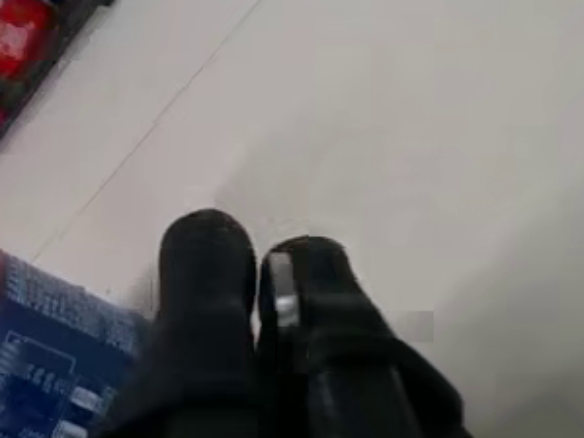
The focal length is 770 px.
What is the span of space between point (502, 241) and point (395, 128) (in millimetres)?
48

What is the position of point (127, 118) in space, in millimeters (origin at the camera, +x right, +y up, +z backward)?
(-69, 43, -323)

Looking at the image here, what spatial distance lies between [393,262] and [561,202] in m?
0.04

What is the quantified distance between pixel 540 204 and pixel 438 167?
0.03 meters

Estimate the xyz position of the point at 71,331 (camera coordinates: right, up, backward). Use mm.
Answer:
(-54, -28, -183)

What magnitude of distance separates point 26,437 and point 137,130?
15.8 cm

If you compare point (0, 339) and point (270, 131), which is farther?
point (270, 131)

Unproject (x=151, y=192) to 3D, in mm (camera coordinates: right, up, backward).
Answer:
(-49, 9, -269)

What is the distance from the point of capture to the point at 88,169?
13.03 inches

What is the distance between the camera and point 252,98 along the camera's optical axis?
0.793 feet

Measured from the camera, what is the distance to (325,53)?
0.723 feet

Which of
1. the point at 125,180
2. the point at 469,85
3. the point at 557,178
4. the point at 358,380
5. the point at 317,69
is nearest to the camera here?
the point at 358,380

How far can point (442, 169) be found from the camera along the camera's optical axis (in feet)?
0.54

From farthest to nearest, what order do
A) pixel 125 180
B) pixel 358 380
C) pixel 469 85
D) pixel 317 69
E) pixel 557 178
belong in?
pixel 125 180 > pixel 317 69 > pixel 469 85 > pixel 557 178 > pixel 358 380

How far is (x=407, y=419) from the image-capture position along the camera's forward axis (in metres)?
0.07

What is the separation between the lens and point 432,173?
0.17 m

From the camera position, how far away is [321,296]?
81 mm

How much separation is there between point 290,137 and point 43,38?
0.33 metres

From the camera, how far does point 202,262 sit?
3.40 inches

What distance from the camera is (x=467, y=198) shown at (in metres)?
0.15

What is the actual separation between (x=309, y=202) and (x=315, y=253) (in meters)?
0.10

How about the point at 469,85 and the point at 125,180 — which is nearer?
the point at 469,85
